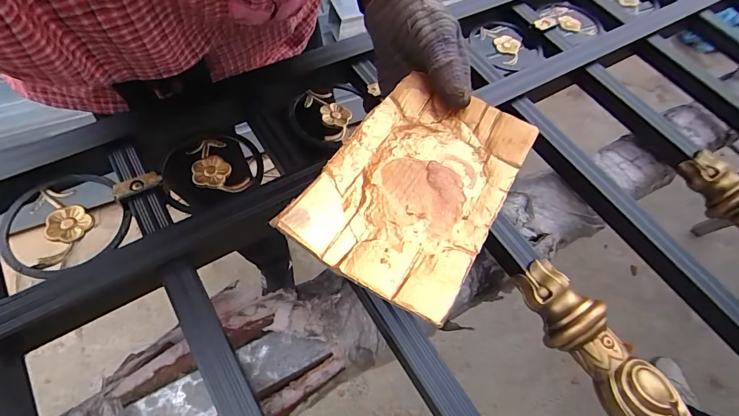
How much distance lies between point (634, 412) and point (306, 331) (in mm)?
255

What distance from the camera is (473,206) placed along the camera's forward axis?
262 mm

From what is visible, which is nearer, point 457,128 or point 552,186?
point 457,128

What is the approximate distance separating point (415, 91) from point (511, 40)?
0.309 metres

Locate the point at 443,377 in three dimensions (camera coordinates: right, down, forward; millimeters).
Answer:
(55, 128, 296)

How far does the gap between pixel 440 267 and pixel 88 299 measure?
0.903 feet

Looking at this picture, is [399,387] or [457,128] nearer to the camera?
[457,128]

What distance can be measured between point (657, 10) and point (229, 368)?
2.341 feet

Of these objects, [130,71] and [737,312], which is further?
[737,312]

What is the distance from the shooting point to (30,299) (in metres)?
0.288

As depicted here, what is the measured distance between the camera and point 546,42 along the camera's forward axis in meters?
0.515

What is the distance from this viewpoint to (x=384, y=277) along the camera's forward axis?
0.225 meters

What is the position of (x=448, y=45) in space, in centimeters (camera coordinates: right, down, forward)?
(5.6, -11.5, 27.9)

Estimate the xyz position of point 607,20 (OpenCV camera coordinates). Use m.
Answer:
(0.338, -0.266, 0.559)

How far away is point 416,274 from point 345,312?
0.439 ft

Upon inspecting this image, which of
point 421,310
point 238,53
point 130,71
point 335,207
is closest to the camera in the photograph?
point 421,310

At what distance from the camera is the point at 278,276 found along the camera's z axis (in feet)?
3.184

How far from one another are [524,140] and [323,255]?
0.166 metres

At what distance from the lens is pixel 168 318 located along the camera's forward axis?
0.952 m

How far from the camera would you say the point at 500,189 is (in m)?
0.267

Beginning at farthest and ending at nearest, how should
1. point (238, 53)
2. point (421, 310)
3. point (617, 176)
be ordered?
point (617, 176) > point (238, 53) > point (421, 310)

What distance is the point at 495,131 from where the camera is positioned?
288mm

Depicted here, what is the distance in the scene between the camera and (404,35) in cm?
29.6
